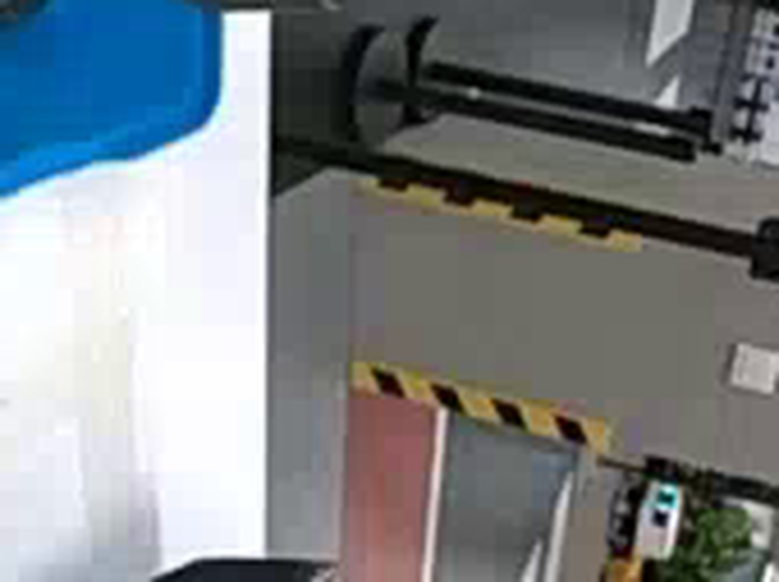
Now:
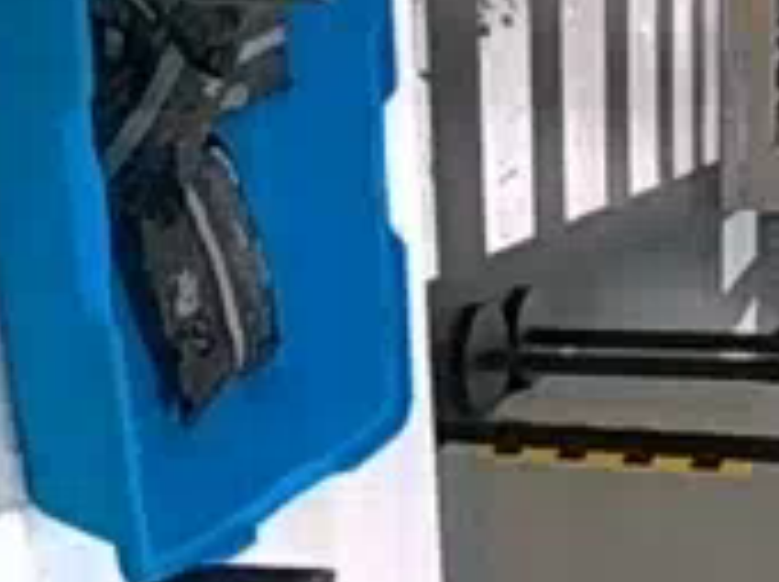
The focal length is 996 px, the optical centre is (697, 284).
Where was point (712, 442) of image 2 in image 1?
[603, 210]
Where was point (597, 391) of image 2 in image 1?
[495, 140]
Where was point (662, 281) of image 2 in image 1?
[583, 39]
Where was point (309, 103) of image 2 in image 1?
out of view
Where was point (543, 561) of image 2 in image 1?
[417, 302]
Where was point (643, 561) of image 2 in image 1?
[518, 317]
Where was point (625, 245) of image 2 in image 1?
out of view
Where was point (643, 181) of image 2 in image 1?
out of view
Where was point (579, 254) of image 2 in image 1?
out of view
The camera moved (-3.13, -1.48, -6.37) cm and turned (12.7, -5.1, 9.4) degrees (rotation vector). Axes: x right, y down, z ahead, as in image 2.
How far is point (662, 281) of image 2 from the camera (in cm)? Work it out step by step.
Same point in image 1: (583, 39)
Lens distortion: small
With the camera's turn undone = (583, 39) rotated by (-12.7, 5.1, -9.4) degrees = (655, 278)
Parallax in x = 655 - 662 = -7 px, too small to triangulate
Depth ≈ 517.7 cm
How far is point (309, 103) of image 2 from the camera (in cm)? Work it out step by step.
Same point in image 1: out of view, so can't triangulate
Depth ≈ 56.3 cm
